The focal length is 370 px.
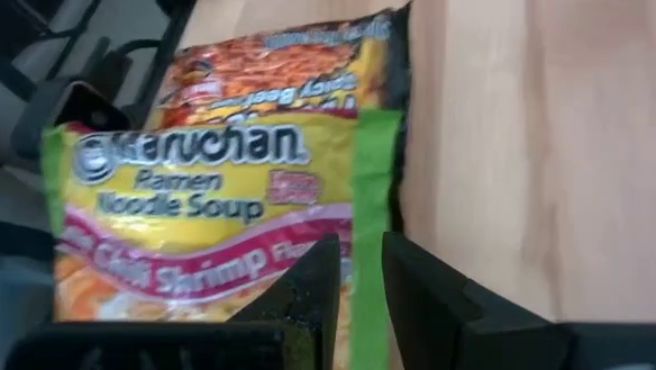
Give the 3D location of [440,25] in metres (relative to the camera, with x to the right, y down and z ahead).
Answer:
(0.065, -0.092, 0.209)

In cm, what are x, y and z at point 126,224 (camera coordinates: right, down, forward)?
(-7.5, 1.5, 13.4)

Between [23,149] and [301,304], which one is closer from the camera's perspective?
[301,304]

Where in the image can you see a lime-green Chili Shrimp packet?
(211, 205)

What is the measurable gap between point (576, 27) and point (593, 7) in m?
0.016

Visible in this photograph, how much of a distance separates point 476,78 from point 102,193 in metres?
0.181

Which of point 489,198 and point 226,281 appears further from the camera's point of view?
point 489,198

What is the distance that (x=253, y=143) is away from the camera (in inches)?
5.17

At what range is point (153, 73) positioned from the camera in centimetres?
25.1

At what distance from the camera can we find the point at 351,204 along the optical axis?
130mm

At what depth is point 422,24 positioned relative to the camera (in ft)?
0.700

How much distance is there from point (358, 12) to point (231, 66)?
100 mm

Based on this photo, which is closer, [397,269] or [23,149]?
[397,269]

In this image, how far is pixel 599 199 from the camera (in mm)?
150

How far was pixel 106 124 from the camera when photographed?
20.5 centimetres

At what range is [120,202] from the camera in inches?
5.33

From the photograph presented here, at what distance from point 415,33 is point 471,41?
0.032 metres

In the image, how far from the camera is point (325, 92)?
157mm
